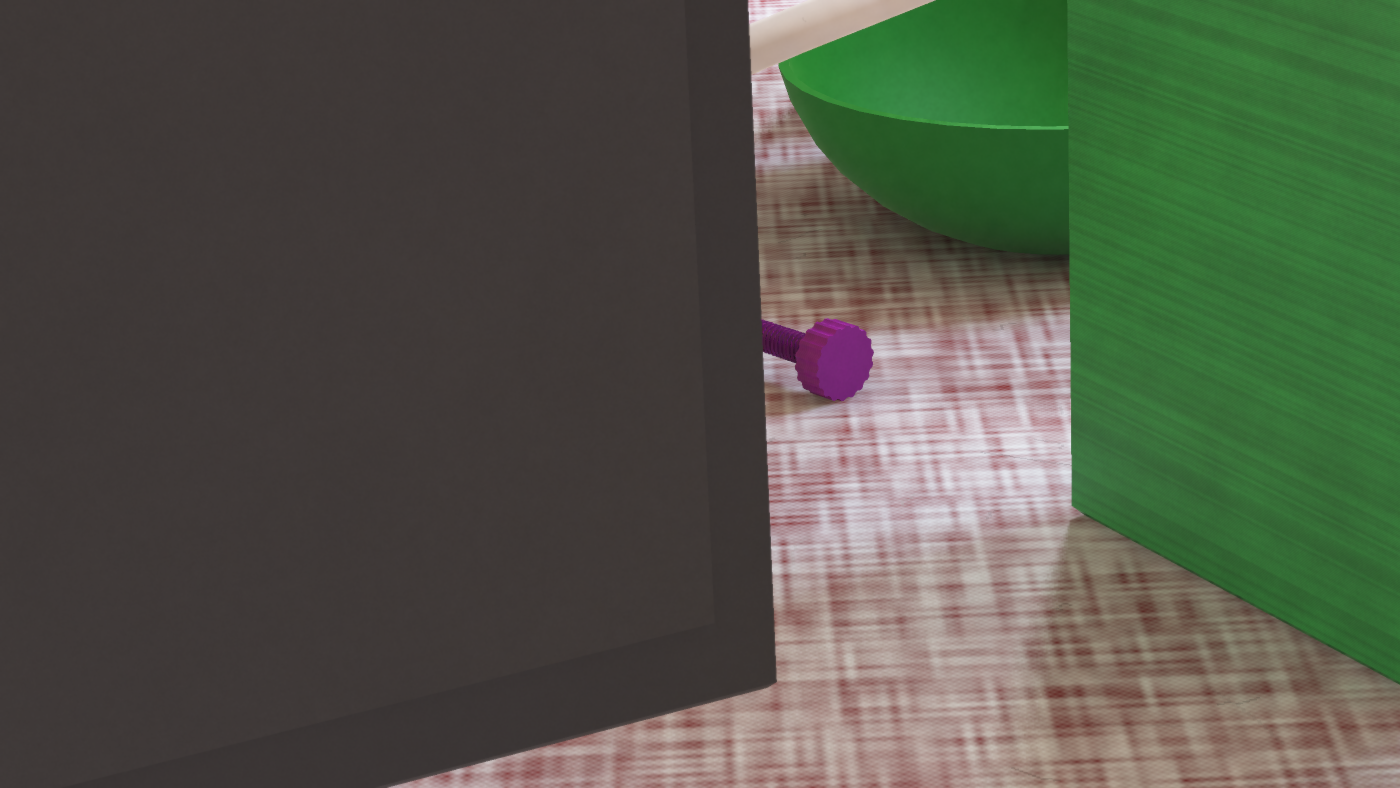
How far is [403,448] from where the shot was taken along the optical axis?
42.0cm

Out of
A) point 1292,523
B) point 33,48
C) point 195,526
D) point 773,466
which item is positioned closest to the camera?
point 33,48

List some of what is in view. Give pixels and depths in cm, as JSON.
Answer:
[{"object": "bolt", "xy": [823, 356], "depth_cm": 83.6}]

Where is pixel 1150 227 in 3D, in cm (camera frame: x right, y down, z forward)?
(9.4, -3.5, 72.0)

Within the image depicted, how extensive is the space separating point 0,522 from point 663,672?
0.09 metres

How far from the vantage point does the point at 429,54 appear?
406mm

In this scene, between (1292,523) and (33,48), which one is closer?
(33,48)

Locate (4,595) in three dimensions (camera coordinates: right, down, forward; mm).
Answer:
(-81, 24, 401)

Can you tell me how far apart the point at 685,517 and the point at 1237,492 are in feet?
0.96

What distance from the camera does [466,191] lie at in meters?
0.41

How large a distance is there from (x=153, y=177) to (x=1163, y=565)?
15.26 inches

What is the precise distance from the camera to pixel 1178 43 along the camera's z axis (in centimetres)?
69.7

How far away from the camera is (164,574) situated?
410mm

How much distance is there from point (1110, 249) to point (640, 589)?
31.3cm

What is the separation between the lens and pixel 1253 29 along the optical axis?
0.67 meters

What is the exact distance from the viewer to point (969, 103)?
40.23 inches

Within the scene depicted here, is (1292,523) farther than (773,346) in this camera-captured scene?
No

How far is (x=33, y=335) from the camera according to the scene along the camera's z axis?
0.39m
